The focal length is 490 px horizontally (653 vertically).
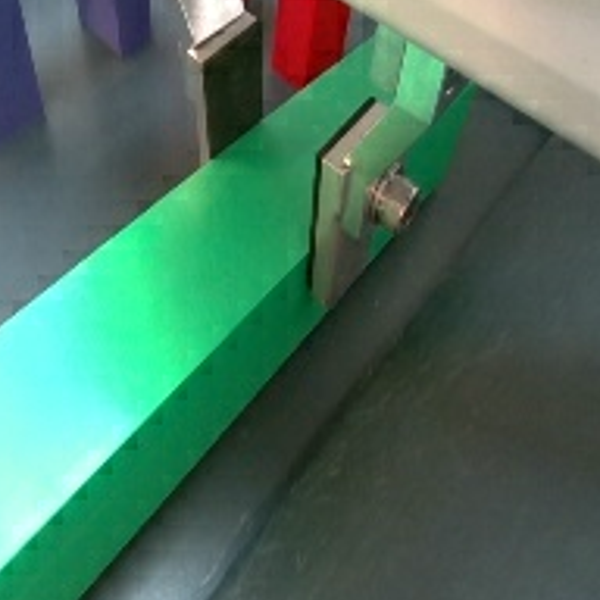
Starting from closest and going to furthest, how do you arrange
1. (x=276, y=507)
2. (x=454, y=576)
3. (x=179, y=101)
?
(x=454, y=576)
(x=276, y=507)
(x=179, y=101)

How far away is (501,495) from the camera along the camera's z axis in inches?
4.00

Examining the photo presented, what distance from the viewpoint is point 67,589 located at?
11.1 cm

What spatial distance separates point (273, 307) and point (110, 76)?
13.9cm

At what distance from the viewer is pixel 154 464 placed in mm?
119

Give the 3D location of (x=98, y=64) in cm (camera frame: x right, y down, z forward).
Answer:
(-9.3, -8.2, 22.0)

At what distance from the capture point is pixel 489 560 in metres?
0.092

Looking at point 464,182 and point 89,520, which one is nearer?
point 89,520

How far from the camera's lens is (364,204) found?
120 mm

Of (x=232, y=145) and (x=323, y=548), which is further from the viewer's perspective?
(x=232, y=145)

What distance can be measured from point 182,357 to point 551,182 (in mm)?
153

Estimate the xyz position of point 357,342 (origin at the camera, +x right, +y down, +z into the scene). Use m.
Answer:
(0.020, 0.011, 0.172)

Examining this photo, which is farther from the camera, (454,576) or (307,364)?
(307,364)

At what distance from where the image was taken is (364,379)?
16.5cm

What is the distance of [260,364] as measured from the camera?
144 mm

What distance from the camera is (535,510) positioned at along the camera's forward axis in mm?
96

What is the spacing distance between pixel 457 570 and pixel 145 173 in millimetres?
155

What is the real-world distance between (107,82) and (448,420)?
0.594 ft

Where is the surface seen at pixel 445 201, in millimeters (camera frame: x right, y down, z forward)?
(61, -31, 213)

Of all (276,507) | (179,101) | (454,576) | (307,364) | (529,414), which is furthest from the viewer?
(179,101)

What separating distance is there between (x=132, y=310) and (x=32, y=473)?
3.7 centimetres

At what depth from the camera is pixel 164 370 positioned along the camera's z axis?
0.113 meters
